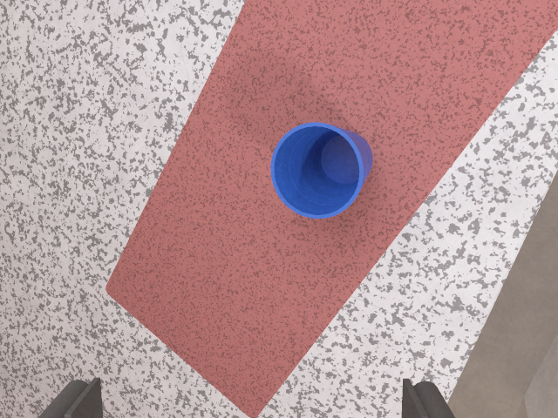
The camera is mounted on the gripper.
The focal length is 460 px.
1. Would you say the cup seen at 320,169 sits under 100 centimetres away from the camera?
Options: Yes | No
Yes
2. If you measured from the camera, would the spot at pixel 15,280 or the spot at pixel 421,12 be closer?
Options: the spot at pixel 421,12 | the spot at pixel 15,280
the spot at pixel 421,12
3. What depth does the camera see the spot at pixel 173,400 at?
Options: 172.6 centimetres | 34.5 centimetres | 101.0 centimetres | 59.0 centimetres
59.0 centimetres
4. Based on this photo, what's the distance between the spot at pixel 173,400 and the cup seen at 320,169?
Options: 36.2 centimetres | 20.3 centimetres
36.2 centimetres
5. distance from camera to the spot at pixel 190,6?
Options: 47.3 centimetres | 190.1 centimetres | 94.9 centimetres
47.3 centimetres
